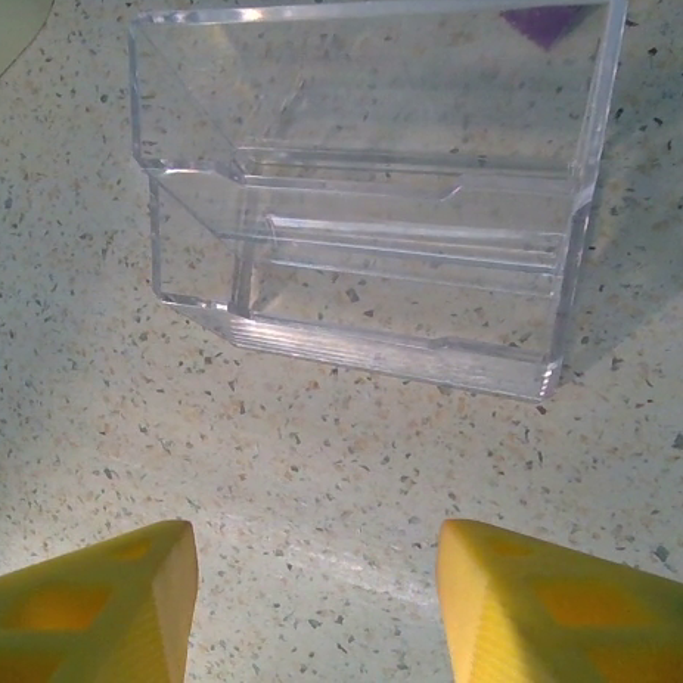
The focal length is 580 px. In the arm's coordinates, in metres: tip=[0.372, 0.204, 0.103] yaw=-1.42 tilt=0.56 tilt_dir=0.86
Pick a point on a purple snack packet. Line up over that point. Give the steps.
Purple snack packet: pixel (543, 25)
Where the gripper would land: (426, 433)
Error right in the picture ≈ 0.033 m
Error up in the picture ≈ 0.113 m
Picture right, in the arm's axes = (cos(yaw), sin(yaw)) = (cos(-1.42), sin(-1.42)) = (0.150, -0.989)
Picture up, in the arm's axes = (-sin(yaw), cos(yaw)) = (0.989, 0.150)
Move = error right · picture right + error up · picture up = 0.033 · (0.150, -0.989) + 0.113 · (0.989, 0.150) = (0.117, -0.016) m
Goal = tip + move = (0.372, 0.204) + (0.117, -0.016) = (0.489, 0.188) m
Length of the move = √(0.117² + (-0.016)²) = 0.118 m
Lined up before moving (within 0.02 m)? 0.118 ≥ 0.02, so no
